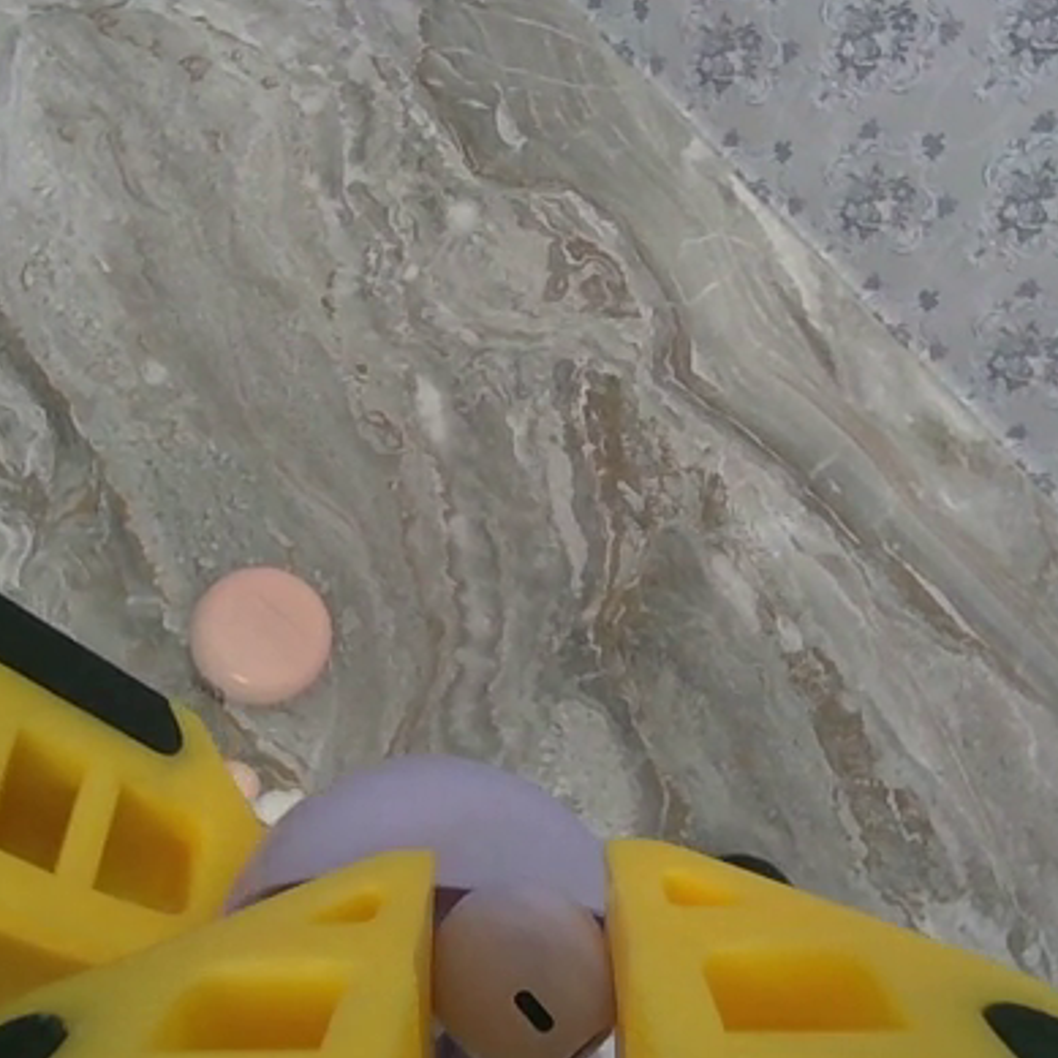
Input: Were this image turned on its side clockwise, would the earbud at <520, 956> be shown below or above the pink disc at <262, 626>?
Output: below
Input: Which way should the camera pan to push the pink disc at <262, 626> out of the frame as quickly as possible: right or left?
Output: right
